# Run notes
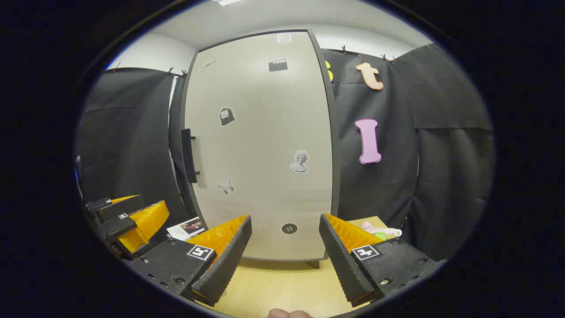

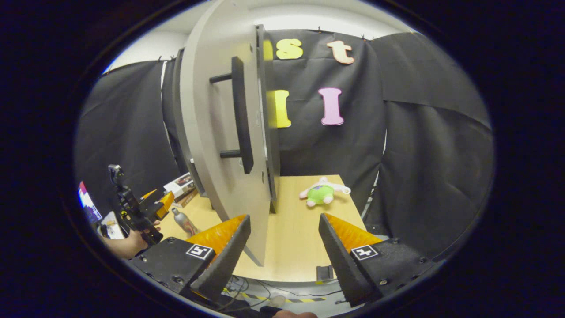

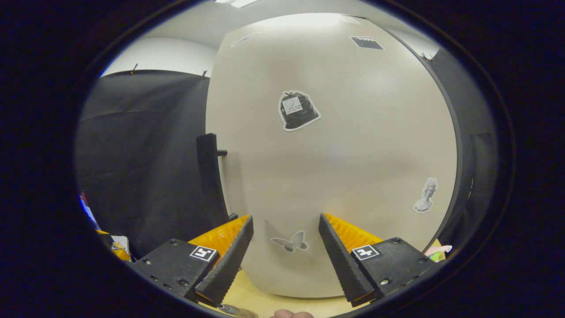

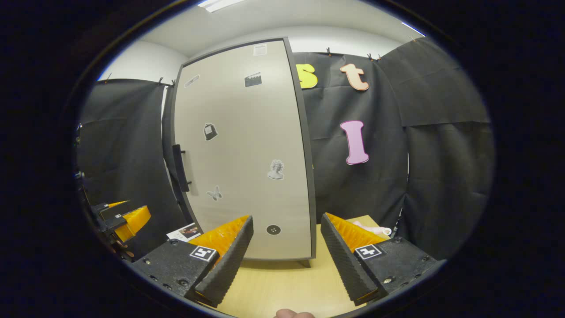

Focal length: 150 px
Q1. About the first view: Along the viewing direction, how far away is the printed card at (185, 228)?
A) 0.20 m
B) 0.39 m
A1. B

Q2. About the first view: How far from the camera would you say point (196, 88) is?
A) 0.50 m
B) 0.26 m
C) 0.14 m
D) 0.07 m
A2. B

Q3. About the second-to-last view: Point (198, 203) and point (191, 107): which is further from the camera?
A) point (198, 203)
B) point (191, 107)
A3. B

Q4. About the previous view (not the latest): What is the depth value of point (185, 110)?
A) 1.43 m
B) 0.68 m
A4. B

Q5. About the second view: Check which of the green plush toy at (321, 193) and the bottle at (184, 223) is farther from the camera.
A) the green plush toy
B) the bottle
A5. A

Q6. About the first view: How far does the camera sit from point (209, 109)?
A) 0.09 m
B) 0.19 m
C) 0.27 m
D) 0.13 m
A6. C

